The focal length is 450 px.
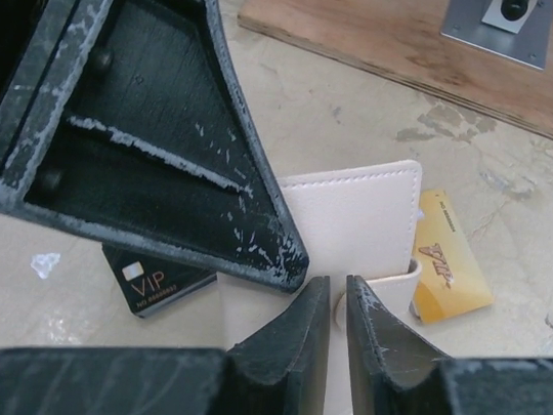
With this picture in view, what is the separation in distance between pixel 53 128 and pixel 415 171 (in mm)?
110

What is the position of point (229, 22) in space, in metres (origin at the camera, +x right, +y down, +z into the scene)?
(-0.040, -0.163, 0.402)

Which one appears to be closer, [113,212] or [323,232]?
[113,212]

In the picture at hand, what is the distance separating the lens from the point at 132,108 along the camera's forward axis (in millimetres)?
114

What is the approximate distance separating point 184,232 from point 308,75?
0.940ft

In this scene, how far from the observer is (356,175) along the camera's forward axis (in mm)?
147

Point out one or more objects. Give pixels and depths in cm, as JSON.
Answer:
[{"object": "black card", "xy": [156, 282], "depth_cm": 28.9}, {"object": "orange-yellow card", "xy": [448, 266], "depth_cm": 29.4}]

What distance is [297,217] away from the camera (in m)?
0.142

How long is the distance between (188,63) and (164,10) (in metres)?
0.013

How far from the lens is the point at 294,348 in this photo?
0.083 m

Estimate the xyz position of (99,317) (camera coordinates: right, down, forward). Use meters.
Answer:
(-0.108, 0.068, 0.292)

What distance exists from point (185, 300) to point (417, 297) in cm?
15.1

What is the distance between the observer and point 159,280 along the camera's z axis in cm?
29.0

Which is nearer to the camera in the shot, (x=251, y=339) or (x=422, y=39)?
(x=251, y=339)

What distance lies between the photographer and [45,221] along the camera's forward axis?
0.100m

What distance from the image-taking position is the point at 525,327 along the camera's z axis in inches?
11.27

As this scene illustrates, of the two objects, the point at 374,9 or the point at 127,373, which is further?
the point at 374,9

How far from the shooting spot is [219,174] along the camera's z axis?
0.408 ft
